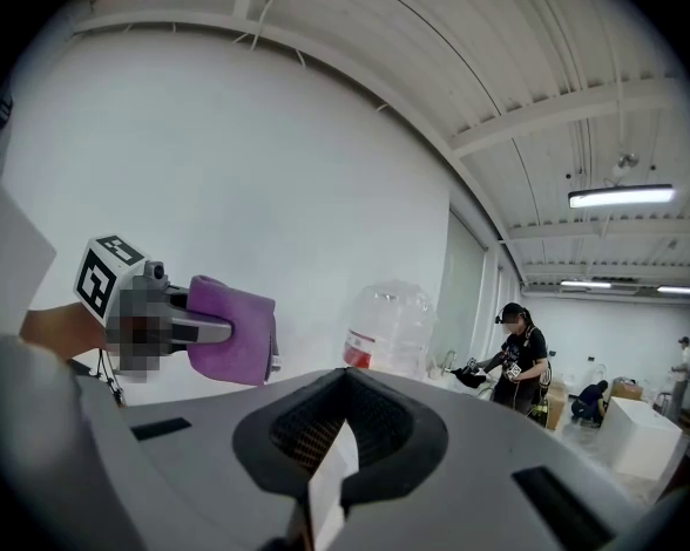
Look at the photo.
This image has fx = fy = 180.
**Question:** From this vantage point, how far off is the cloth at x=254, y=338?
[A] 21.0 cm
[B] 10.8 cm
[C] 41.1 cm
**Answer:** A

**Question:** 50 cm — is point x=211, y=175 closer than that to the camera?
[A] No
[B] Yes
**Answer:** A

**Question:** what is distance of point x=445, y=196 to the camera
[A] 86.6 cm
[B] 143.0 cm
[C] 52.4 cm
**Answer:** B

